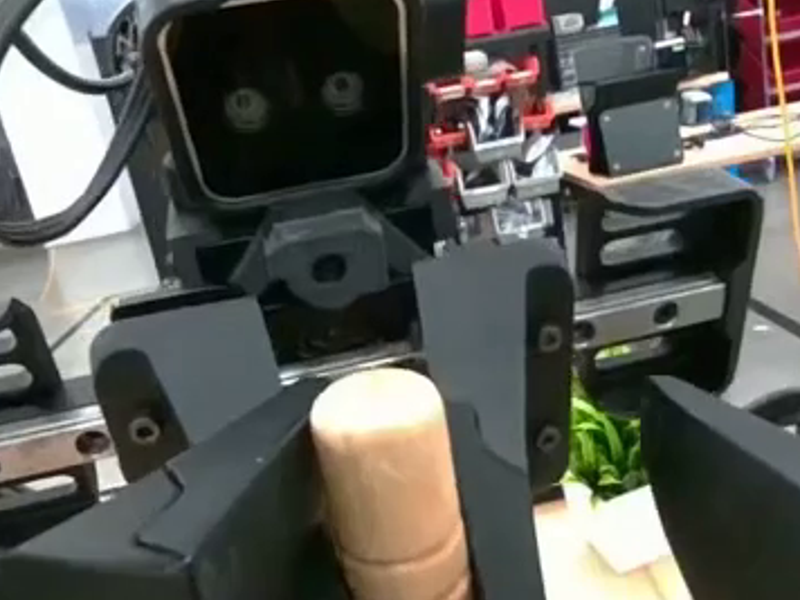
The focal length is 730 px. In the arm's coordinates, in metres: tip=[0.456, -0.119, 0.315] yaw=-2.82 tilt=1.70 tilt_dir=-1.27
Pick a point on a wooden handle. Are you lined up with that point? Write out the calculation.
Wooden handle: at (378, 414)
Going straight down, the gripper lands at: (488, 452)
Error right in the picture: about -0.012 m
Error up in the picture: about -0.022 m (measured parallel to the ground, though from here the point appears above the landing spot)
Picture right, in the arm's axes = (cos(yaw), sin(yaw)) = (cos(-2.82), sin(-2.82)) = (-0.949, -0.316)
Picture up, in the arm's axes = (-sin(yaw), cos(yaw)) = (0.316, -0.949)
Move = error right * picture right + error up * picture up = -0.012 * (-0.949, -0.316) + (-0.022) * (0.316, -0.949) = (0.004, 0.025) m
Goal = tip + move = (0.456, -0.119) + (0.004, 0.025) = (0.460, -0.094) m
Distance to move = sqrt(0.004^2 + 0.025^2) = 0.025 m
Lined up (within 0.02 m)? 0.025 >= 0.02, so no
